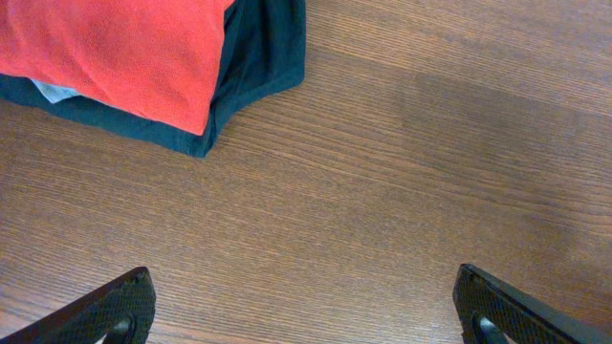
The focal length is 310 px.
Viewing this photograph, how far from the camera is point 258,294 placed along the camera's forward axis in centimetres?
24.3

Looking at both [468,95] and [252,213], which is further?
[468,95]

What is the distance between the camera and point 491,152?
0.883ft

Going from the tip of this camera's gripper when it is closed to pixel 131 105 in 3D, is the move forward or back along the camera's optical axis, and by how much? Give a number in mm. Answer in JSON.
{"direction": "forward", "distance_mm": 78}

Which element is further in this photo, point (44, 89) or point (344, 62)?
point (344, 62)

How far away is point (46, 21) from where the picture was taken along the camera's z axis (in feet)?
0.502

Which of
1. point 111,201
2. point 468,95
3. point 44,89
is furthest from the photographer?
point 468,95

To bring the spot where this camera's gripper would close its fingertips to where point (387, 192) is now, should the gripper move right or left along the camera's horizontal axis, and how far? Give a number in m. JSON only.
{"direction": "right", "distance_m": 0.068}

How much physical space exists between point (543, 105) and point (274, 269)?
278 millimetres

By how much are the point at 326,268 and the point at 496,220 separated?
150 mm

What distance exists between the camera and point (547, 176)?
0.883 ft

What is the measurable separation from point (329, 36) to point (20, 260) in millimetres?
308

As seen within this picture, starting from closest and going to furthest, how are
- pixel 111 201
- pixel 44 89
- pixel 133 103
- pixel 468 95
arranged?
pixel 133 103 < pixel 44 89 < pixel 111 201 < pixel 468 95

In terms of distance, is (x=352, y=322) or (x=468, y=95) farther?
(x=468, y=95)

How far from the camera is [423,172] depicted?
264 millimetres

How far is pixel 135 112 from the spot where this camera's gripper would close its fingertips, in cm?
14.6

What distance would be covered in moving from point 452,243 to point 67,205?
0.314 m

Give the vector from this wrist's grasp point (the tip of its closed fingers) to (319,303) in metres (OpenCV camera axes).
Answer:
(0.011, 0.070, 0.150)

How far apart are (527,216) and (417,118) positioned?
12.6 centimetres

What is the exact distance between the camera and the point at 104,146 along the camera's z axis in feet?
0.827

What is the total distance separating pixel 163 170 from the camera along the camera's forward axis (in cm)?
25.2

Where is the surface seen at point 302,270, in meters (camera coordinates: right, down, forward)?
(-0.004, 0.078, 0.247)

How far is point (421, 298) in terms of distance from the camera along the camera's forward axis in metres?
0.250

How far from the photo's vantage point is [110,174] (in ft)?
0.819

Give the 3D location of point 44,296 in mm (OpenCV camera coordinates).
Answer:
(-201, 95, 235)

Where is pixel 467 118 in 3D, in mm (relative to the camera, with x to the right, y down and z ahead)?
(141, -47, 272)

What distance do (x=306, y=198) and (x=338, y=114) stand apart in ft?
0.252
